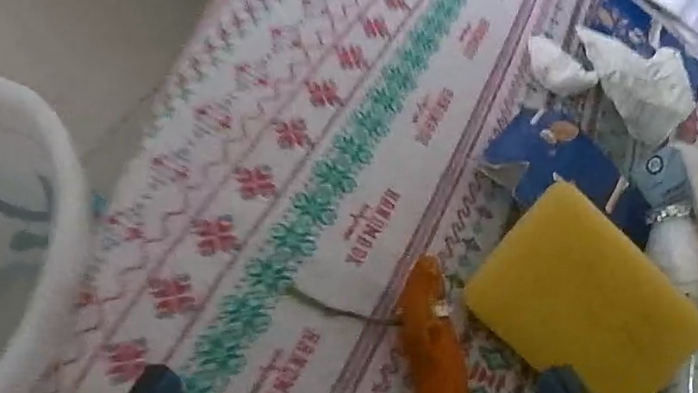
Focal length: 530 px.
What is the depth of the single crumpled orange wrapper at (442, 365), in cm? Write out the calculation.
Actual size ~ 2.1 cm
Opposite edges: (407, 367), (466, 364)
Size in pixels = sqrt((466 - 407)**2 + (367 - 364)**2) = 59 px
Depth = focal length * actual size / size in pixels = 530 * 2.1 / 59 = 18.9 cm
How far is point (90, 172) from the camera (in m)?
0.503
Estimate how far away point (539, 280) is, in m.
0.176
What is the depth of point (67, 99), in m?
0.528
